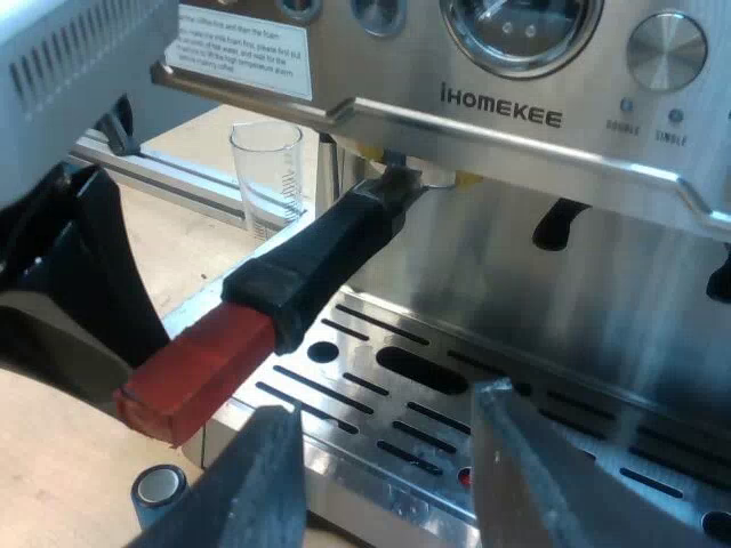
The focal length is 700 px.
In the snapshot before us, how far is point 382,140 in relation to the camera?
24.1cm

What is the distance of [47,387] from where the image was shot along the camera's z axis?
464 millimetres

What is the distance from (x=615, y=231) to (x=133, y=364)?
0.23 meters

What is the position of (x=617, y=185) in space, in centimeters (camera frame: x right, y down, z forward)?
(7.0, -2.9, 20.3)

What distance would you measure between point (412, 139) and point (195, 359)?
0.10 meters

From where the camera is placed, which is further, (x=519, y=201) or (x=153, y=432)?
(x=519, y=201)

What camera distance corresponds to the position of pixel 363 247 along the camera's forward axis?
25.9cm

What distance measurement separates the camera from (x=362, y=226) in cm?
25.9

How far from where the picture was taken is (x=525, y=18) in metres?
0.20

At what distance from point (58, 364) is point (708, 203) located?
7.62 inches

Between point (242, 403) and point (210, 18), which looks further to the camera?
point (242, 403)

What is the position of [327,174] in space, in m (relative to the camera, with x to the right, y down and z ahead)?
(-0.028, -0.065, 0.402)

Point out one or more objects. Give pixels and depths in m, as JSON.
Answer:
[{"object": "espresso machine", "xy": [503, 114], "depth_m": 0.212}]

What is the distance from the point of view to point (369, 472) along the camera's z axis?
0.34 metres

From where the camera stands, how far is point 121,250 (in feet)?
0.69

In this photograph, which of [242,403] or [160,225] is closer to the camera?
[242,403]

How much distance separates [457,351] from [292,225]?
182 mm

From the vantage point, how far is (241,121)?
30.85 inches
